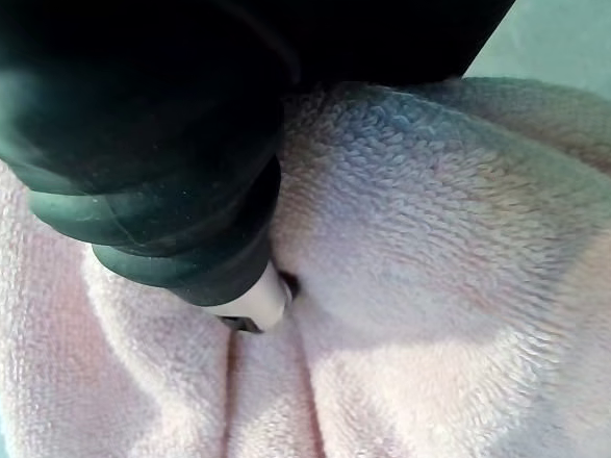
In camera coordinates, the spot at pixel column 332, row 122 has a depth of 2.7 inches.
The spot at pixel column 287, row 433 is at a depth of 3.5 inches.
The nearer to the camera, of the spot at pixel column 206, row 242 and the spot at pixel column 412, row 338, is the spot at pixel column 206, row 242.
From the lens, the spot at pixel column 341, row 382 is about 3.6 inches away.
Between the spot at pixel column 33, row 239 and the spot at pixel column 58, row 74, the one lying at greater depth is the spot at pixel column 33, row 239.
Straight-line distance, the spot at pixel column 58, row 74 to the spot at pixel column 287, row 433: 3.8 inches.
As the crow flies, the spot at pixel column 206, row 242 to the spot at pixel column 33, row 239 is 2.0 inches.
